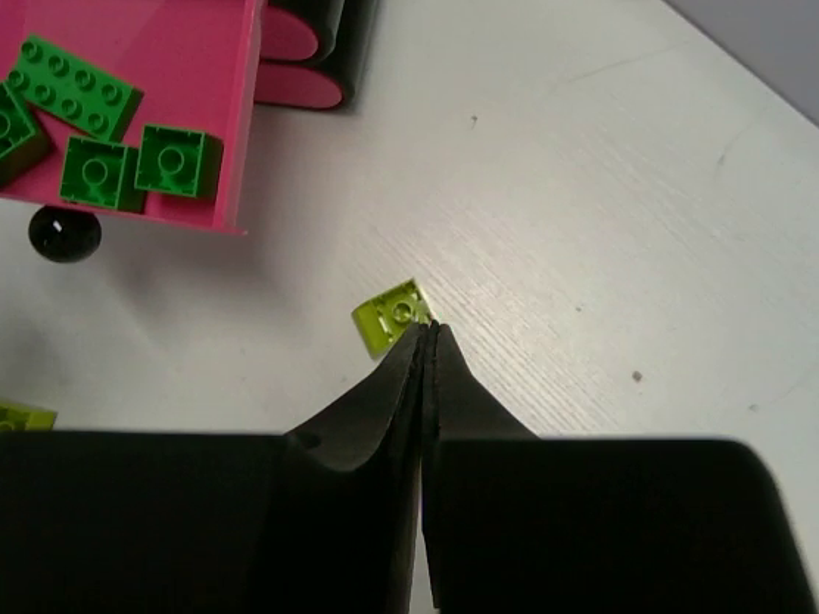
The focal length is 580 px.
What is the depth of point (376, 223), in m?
0.397
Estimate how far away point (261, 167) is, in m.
0.410
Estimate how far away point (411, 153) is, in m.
0.408
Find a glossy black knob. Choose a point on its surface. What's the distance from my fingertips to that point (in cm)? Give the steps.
Where the fingertips would meet: at (429, 338), depth ≈ 14.9 cm
Glossy black knob: at (62, 234), depth ≈ 27.6 cm
Forward = object depth - fingertip depth = 27.6 - 14.9 = 12.7 cm
Right of the fingertips ≈ -18.3 cm
Down from the fingertips ≈ -3.5 cm
Distance = √(forward² + right² + down²) = √(12.7² + (-18.3)² + (-3.5)²) = 22.5 cm
